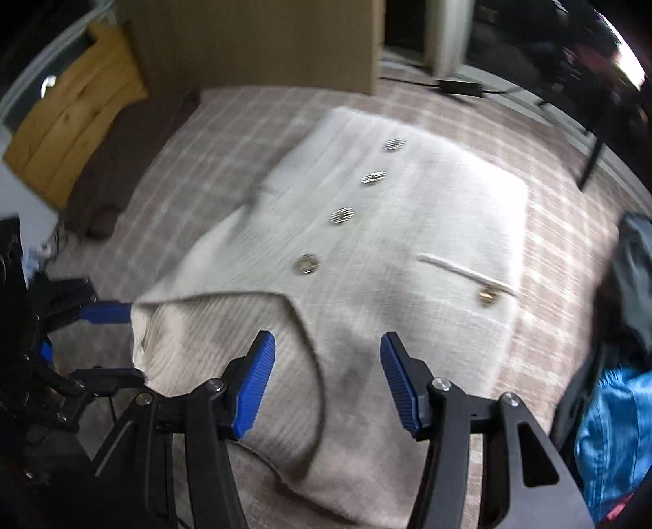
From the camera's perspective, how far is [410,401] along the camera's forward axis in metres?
0.069

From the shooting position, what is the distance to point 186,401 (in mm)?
61

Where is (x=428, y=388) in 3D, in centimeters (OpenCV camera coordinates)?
(3.4, 3.8, 7.1)

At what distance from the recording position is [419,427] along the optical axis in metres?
0.059

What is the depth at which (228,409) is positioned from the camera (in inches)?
2.56

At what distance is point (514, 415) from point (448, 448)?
0.096 feet

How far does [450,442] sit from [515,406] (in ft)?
0.103

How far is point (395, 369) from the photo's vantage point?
89 millimetres

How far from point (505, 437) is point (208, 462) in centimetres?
7.8

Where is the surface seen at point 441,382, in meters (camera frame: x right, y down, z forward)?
(0.038, 0.036, 0.070)

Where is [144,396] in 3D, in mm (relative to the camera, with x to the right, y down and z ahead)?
(-62, 42, 61)

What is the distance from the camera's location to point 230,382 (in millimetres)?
76

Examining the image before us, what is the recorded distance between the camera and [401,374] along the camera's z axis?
8.1 cm

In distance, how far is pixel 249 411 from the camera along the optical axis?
73 millimetres

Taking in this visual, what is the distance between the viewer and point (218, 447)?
0.154ft
